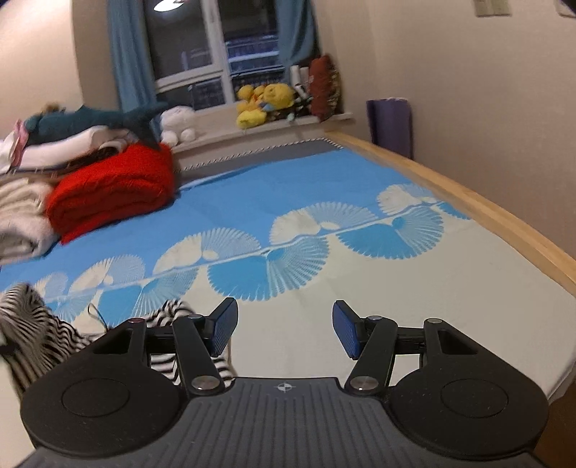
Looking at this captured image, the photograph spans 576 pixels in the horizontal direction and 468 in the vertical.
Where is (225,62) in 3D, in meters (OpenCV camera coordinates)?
(-0.499, -1.460, 1.813)

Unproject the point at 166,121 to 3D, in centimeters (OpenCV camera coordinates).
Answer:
(-66.9, -66.2, 128.1)

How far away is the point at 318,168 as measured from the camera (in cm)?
100.2

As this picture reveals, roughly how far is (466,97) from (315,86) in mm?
829

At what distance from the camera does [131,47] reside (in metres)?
1.352

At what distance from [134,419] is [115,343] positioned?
0.042 m

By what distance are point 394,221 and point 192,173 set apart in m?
1.025

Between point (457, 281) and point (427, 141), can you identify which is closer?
point (457, 281)

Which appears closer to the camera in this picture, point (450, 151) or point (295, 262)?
point (295, 262)

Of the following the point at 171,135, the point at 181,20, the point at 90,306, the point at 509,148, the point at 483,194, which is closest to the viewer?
the point at 90,306

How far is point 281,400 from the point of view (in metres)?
0.052

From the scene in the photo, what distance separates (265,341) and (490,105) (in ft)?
3.346

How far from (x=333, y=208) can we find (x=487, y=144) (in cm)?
68.0

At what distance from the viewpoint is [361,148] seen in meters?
1.049

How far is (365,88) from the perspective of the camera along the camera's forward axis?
4.222ft

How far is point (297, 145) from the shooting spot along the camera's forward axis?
1.376 meters

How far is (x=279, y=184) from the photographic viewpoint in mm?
927

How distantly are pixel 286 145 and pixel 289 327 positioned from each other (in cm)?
120.6

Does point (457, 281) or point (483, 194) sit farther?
point (483, 194)

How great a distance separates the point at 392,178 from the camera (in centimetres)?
79.5

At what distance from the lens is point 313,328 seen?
390 millimetres

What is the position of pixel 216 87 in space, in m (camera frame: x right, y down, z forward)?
(-0.579, -1.269, 1.914)

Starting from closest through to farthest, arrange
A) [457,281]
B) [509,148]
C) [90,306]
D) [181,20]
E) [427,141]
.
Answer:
[457,281], [90,306], [509,148], [427,141], [181,20]
